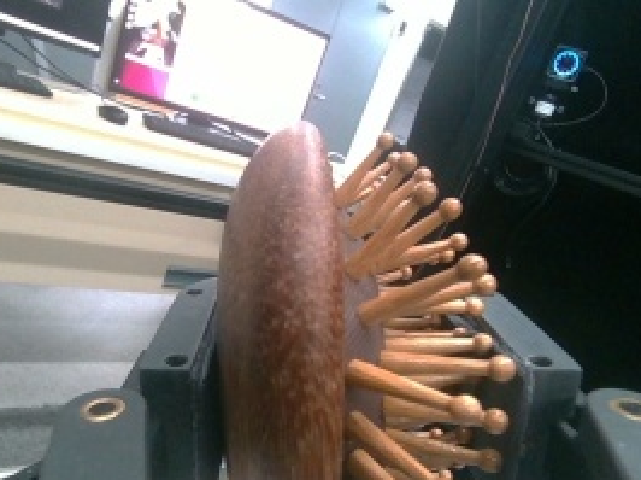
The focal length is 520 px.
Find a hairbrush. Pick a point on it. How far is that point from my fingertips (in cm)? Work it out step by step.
Where the fingertips would meet: pixel (327, 324), depth ≈ 11.4 cm
Hairbrush: pixel (290, 360), depth ≈ 6.9 cm
Forward = object depth − fingertip depth = 6.9 − 11.4 = -4.5 cm
Right of the fingertips ≈ -0.9 cm
Down from the fingertips ≈ 0.2 cm
Distance = √(forward² + right² + down²) = √((-4.5)² + (-0.9)² + 0.2²) = 4.6 cm
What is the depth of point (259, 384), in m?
0.070
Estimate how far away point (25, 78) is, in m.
1.344
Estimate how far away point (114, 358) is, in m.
1.685
